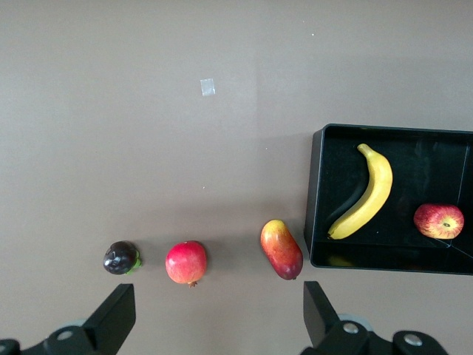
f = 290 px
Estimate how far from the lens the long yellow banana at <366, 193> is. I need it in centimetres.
54.6 centimetres
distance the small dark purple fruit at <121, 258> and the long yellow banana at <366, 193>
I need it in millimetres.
482 millimetres
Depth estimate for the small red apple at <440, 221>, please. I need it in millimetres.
507 millimetres
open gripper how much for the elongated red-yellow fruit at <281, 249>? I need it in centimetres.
6.3 centimetres
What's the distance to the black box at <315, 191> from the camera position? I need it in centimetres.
48.0 centimetres
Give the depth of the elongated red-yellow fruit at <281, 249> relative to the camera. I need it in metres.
0.529 metres
